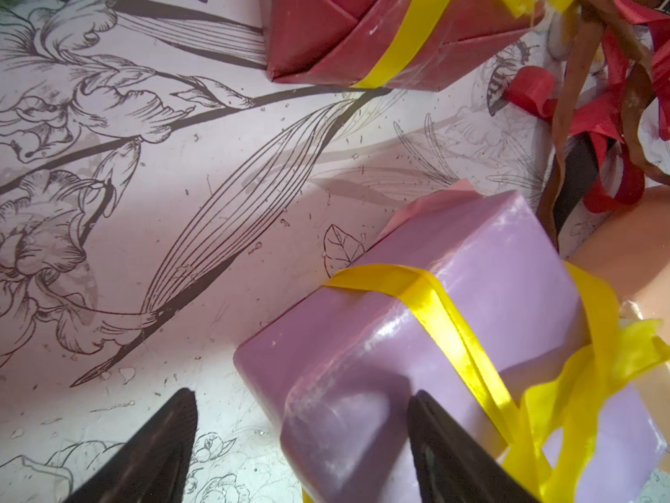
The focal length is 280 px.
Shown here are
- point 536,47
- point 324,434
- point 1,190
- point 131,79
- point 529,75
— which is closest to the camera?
point 324,434

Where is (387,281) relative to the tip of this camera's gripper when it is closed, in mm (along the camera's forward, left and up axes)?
(21, -31, 38)

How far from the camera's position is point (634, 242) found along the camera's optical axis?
0.227m

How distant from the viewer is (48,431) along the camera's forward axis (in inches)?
4.57

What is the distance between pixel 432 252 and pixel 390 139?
111 mm

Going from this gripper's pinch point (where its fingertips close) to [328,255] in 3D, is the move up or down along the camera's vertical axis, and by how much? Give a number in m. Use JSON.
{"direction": "up", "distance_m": 0.046}

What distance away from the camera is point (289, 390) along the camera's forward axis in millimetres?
88

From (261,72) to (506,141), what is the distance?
0.199 m

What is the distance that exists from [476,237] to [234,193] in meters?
0.124

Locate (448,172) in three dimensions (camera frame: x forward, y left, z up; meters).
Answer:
(0.218, -0.082, 0.055)

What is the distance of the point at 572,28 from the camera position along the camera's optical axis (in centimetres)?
26.9

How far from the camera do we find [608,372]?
0.398 ft

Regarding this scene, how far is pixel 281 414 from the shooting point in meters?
0.085

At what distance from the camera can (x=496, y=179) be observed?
236 mm

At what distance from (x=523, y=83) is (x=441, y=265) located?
0.207m

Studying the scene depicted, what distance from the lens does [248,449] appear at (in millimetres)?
149

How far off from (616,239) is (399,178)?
0.581 feet

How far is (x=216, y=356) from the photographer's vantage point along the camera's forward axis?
146mm

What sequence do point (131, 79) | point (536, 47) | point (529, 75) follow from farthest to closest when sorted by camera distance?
point (536, 47) > point (529, 75) > point (131, 79)

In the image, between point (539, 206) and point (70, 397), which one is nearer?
point (70, 397)

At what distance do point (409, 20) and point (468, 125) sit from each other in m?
0.114

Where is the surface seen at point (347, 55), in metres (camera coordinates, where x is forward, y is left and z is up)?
(0.147, -0.006, 0.096)

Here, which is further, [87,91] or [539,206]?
[539,206]

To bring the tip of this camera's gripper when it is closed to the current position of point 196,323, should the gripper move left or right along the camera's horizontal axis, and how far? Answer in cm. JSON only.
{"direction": "left", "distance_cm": 6.4}

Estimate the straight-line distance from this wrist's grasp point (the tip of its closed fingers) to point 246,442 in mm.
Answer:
80

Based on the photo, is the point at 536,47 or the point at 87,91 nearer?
the point at 87,91

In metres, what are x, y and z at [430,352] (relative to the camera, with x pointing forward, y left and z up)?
(0.104, -0.033, -0.033)
